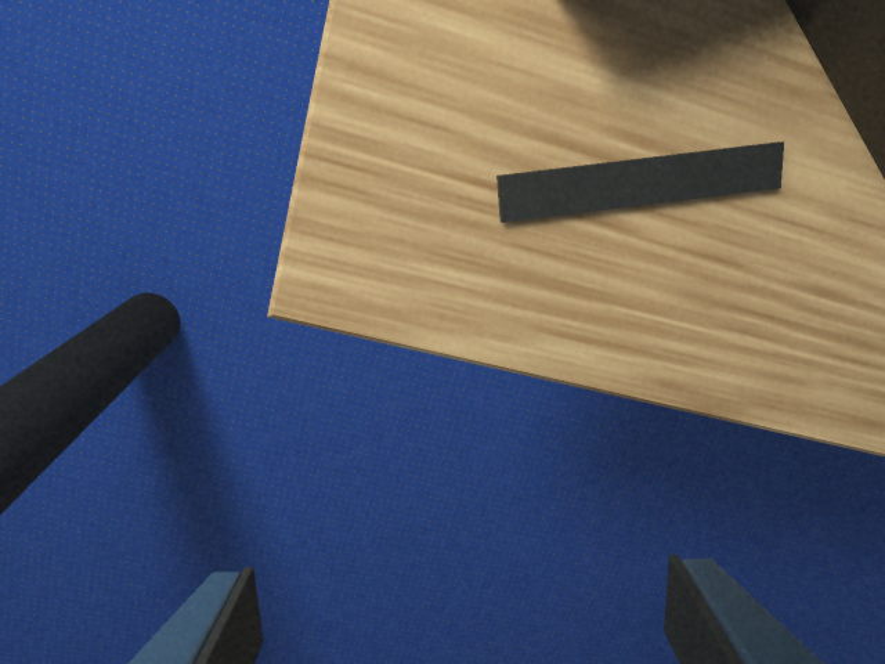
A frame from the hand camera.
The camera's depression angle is 71°.
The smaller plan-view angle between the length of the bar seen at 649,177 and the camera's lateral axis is 6°.
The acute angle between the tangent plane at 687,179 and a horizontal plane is 0°.
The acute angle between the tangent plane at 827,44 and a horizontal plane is 90°.
